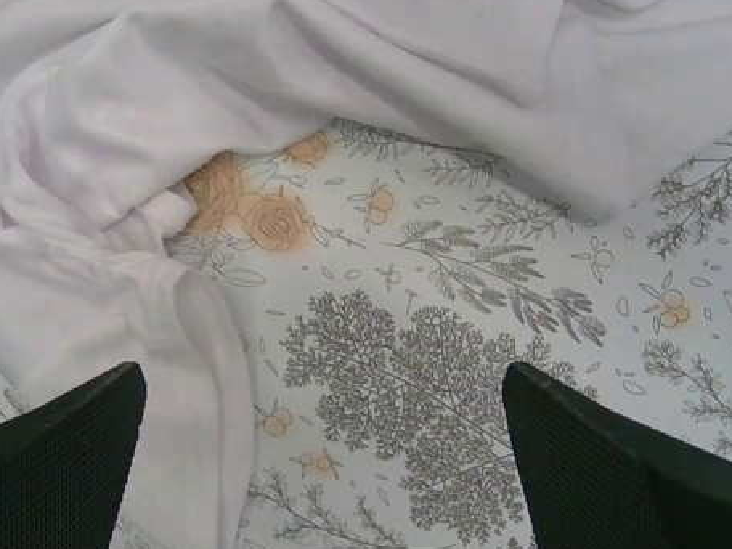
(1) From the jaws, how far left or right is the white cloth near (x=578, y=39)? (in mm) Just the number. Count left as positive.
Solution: -116
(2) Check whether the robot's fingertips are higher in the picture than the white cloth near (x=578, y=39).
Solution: no
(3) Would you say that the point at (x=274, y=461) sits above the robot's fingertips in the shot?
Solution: no
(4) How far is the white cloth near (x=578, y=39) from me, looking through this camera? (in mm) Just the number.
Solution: 288
